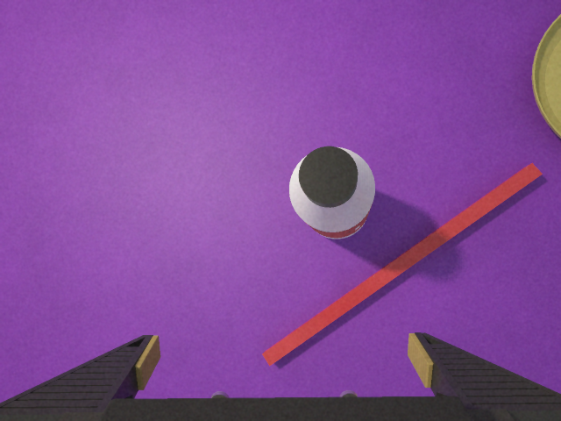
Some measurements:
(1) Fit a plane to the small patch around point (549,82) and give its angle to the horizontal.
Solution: 2 degrees
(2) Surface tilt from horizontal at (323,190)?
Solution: 0 degrees
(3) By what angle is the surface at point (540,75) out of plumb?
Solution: 63 degrees
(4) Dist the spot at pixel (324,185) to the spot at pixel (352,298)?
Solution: 124 millimetres
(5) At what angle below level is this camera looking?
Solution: 77 degrees
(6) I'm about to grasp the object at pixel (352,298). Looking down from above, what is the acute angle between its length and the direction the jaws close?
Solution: 35 degrees
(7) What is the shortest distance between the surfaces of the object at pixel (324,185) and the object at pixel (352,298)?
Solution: 34 millimetres
